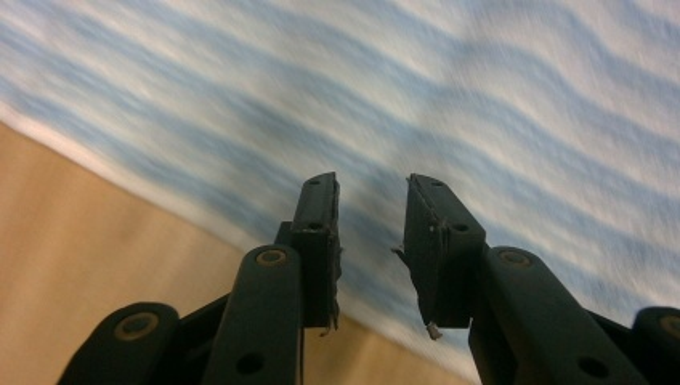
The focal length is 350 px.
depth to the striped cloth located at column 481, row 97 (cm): 13.6
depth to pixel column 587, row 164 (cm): 13.2
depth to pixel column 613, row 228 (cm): 13.2
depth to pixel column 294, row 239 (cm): 7.6
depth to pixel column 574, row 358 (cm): 4.8
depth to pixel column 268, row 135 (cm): 14.2
